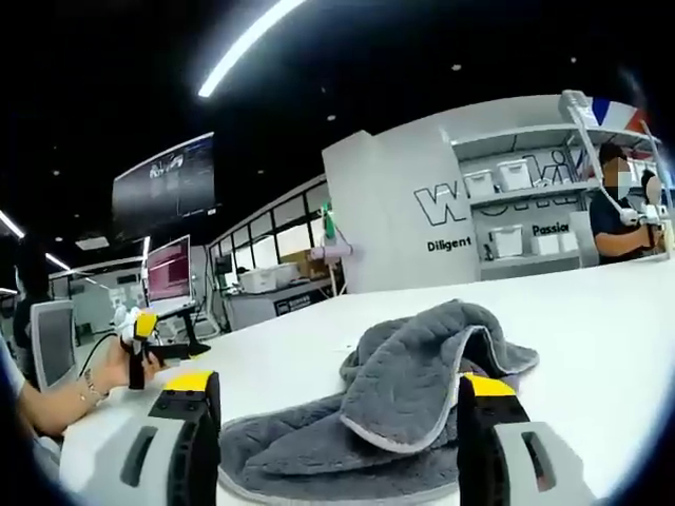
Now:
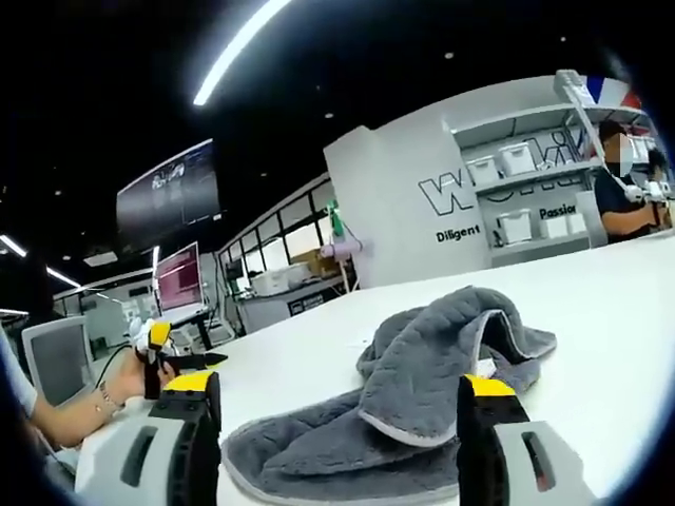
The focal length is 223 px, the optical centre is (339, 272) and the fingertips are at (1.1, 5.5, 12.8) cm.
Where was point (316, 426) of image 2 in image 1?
[298, 427]
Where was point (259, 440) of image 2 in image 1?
[242, 439]
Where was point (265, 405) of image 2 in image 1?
[250, 402]
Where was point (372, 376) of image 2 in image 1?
[355, 383]
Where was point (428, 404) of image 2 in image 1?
[408, 412]
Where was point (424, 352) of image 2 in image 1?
[407, 362]
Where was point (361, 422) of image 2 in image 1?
[342, 426]
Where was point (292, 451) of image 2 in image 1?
[274, 451]
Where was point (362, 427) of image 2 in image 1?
[343, 431]
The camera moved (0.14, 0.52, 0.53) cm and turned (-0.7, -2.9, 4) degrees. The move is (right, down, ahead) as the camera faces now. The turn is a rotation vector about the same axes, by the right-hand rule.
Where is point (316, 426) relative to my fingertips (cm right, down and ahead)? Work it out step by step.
Same point in image 1: (298, 427)
Lens distortion: too large to triangulate
Estimated depth ≈ 17.6 cm
Right of the camera ≈ -2.1 cm
Down from the camera ≈ 14.7 cm
From the fingertips = (right, down, depth) - fingertips = (-2.1, 14.7, 17.6) - (1.1, 5.5, 12.8) = (-3.2, 9.2, 4.8) cm
If I closed now, would that point be between the fingertips? no
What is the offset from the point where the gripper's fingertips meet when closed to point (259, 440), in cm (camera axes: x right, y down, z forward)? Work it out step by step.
Same point in image 1: (242, 439)
Lens distortion: too large to triangulate
Estimated depth ≈ 14.8 cm
Right of the camera ≈ -7.1 cm
Down from the camera ≈ 15.0 cm
From the fingertips = (right, down, depth) - fingertips = (-7.1, 15.0, 14.8) - (1.1, 5.5, 12.8) = (-8.2, 9.5, 2.0) cm
If I closed now, would that point be between the fingertips? no
